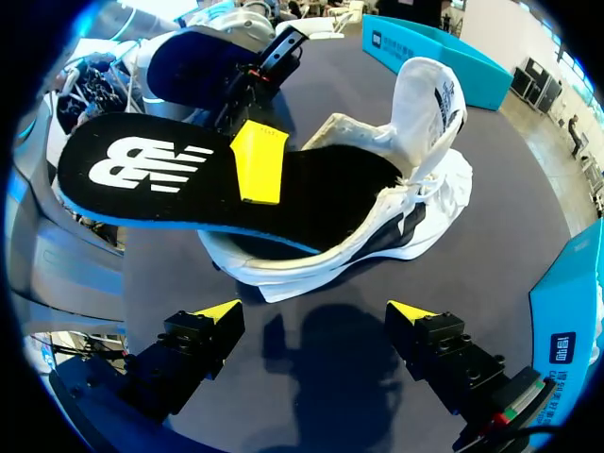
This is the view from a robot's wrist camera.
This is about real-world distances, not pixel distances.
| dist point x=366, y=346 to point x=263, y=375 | 4.4 in. |
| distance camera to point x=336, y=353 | 6.8 in. |
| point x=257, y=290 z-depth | 7.9 in. |
